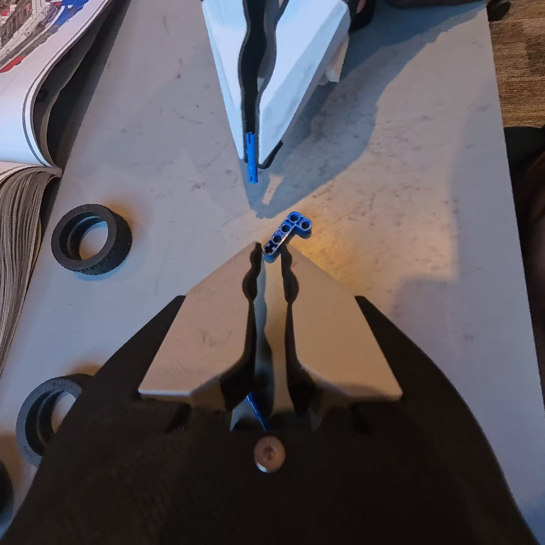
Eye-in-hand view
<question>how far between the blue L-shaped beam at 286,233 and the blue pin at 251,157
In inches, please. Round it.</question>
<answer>2</answer>
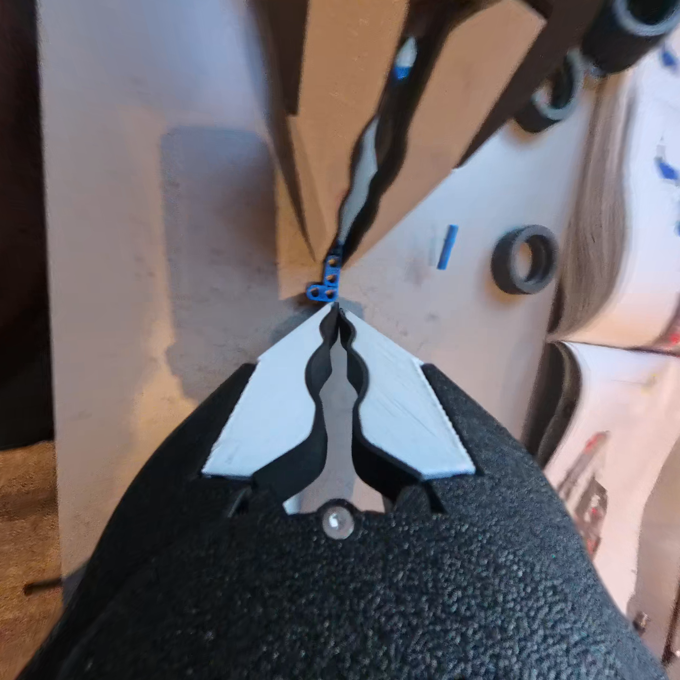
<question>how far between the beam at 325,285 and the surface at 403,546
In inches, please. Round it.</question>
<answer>5</answer>
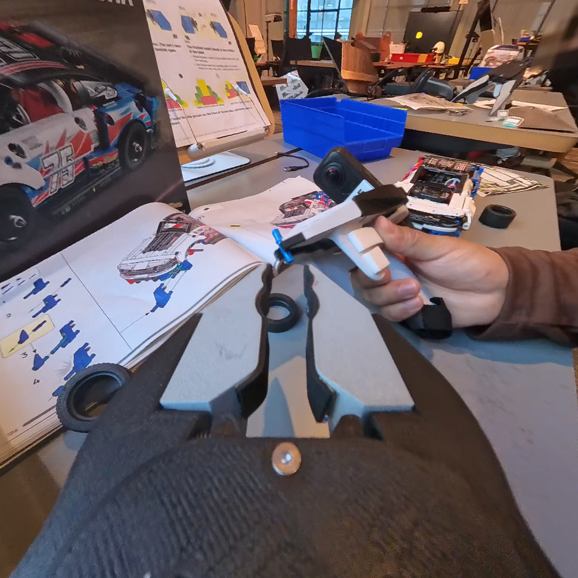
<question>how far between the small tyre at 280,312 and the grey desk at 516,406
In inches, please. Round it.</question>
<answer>8</answer>
